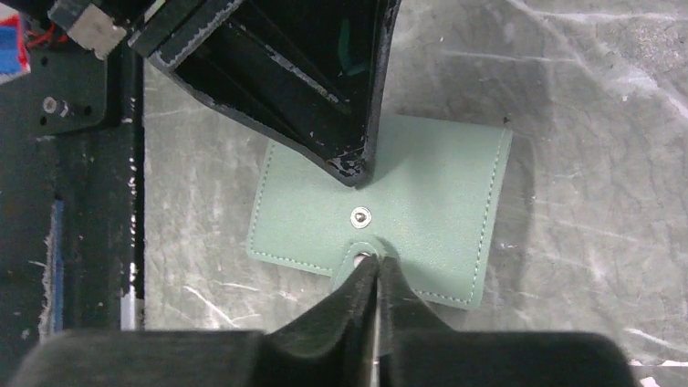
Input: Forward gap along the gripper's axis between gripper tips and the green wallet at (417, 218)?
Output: approx. 0.019 metres
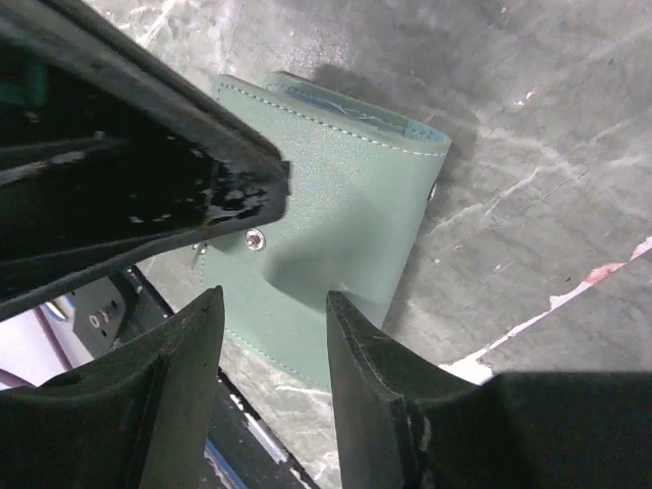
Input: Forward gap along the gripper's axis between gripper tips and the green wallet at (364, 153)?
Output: approx. 0.016 metres
